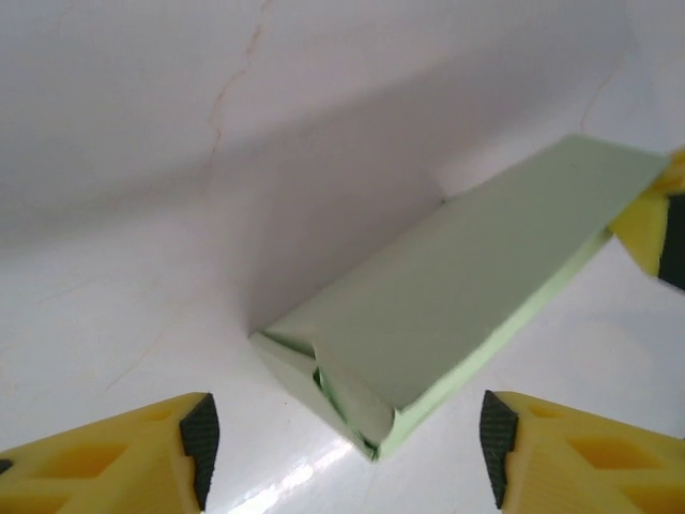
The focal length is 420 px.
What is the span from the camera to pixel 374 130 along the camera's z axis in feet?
0.85

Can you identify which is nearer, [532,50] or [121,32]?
[121,32]

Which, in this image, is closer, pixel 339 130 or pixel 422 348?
pixel 422 348

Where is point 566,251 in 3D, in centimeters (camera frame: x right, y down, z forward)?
(7.3, -0.2, 13.6)

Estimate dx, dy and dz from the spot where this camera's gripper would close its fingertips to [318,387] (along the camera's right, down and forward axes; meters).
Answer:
(-0.010, 0.008, 0.046)

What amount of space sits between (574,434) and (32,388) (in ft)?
0.68

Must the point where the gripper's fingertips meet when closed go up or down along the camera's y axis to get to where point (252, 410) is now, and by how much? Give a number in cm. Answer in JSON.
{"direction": "down", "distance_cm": 4.5}

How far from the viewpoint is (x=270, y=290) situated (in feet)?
0.74

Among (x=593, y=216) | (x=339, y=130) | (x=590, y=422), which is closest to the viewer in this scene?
(x=590, y=422)

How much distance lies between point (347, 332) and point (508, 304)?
1.90 inches

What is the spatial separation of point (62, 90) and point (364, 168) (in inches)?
6.22

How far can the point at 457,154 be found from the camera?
0.934 feet

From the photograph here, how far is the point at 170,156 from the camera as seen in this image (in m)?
0.21

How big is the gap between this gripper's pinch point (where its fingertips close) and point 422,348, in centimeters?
3.2

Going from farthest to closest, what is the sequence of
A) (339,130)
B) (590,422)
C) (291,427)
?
(339,130) → (291,427) → (590,422)

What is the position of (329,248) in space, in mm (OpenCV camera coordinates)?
(-8, -4, 242)

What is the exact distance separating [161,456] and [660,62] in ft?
1.66

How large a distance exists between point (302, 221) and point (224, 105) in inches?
2.92

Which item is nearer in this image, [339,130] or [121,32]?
[121,32]

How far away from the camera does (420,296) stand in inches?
5.19

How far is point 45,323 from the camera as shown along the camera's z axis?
18.5 cm

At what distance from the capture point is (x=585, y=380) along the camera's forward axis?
12.55 inches

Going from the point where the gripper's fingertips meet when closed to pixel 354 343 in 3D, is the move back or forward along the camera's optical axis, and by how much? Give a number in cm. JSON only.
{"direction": "forward", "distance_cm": 2.8}

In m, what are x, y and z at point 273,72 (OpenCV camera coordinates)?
(-0.039, -0.104, 0.236)

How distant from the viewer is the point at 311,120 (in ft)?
0.80

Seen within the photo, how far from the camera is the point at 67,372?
0.613 feet

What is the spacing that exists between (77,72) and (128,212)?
0.07 meters
